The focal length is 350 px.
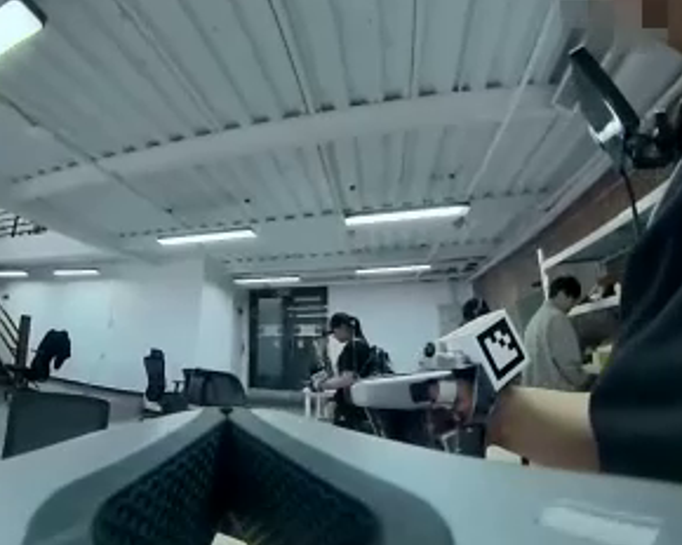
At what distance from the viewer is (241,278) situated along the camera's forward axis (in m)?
5.166

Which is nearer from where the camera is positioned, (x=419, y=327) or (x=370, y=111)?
(x=370, y=111)

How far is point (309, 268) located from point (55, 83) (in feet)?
13.282

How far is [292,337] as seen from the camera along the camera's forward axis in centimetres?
552.6

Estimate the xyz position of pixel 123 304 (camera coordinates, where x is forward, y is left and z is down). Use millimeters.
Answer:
(4692, 3249, 564)

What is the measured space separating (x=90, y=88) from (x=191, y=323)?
362.4 centimetres

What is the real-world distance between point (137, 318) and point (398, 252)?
13.261 feet

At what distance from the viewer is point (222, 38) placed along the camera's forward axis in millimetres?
1645

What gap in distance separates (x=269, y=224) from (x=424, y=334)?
2957 mm

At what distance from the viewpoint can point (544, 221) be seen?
4225mm

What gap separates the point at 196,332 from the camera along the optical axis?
4.714 meters

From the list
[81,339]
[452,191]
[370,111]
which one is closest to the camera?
[370,111]

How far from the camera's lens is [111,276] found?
471.7cm

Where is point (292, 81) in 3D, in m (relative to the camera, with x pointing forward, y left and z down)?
(2.100, 0.256, -1.241)

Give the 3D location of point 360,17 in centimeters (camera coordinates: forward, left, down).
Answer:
(167.9, -18.9, -135.2)

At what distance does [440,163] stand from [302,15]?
213.3 cm

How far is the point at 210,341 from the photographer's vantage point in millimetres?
4883

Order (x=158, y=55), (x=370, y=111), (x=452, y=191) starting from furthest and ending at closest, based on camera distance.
(x=452, y=191) > (x=370, y=111) > (x=158, y=55)

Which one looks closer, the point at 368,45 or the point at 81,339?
the point at 368,45

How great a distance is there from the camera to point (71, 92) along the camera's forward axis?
1747 mm

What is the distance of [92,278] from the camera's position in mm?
4695

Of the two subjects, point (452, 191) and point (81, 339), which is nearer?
point (452, 191)

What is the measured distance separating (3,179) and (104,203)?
4.051ft
